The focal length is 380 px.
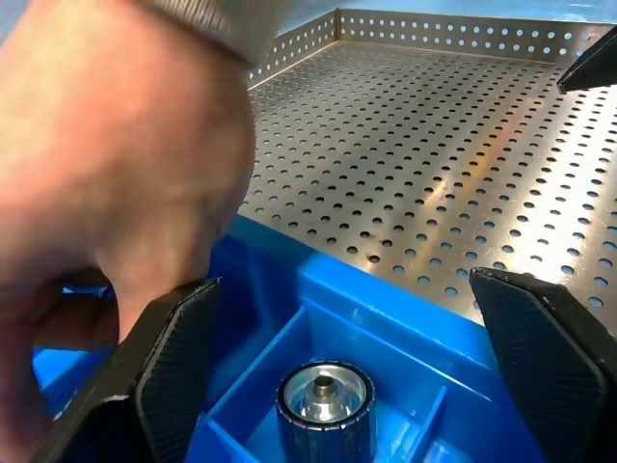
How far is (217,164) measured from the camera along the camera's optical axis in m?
0.097

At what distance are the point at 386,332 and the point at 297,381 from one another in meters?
0.038

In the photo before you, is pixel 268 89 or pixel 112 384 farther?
pixel 268 89

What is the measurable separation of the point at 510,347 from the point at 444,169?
23.3cm

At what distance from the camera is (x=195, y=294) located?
3.69 inches

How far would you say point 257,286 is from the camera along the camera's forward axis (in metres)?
0.164

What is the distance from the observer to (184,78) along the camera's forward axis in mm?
83

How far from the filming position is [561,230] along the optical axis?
0.234 m

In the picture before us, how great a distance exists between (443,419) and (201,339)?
0.309ft

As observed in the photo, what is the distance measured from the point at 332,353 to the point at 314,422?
0.036 m

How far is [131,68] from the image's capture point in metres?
0.079

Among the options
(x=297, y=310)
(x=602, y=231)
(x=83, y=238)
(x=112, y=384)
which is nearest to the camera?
(x=112, y=384)

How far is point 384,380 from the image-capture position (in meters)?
0.143

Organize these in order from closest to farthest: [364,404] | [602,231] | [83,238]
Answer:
[83,238]
[364,404]
[602,231]

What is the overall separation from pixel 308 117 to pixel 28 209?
0.327 meters

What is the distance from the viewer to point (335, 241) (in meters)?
0.248

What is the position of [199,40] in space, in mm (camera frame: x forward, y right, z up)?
(83, -24, 44)

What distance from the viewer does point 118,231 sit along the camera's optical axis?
0.285 feet

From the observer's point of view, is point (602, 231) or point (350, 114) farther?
point (350, 114)

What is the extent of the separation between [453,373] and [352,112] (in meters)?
0.310

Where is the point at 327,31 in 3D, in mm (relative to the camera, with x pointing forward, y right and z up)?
(519, 26, 287)

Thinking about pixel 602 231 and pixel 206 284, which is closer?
pixel 206 284

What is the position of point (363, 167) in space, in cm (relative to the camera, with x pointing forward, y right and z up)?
(30.3, 4.5, 5.6)
